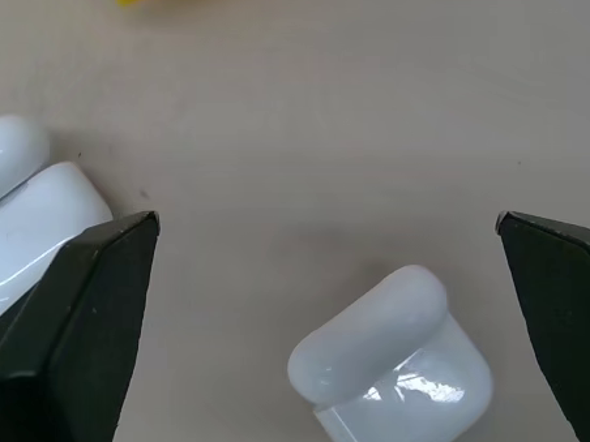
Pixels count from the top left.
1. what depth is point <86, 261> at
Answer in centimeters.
It's 7.1 cm away.
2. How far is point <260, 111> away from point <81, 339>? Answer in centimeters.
It's about 11.8 cm.
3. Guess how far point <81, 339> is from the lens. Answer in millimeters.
That's 65 mm.
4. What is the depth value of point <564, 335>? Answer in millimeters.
Somewhere near 82 mm.
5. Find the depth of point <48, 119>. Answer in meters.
I'd say 0.167 m.
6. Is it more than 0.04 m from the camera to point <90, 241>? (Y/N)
Y.
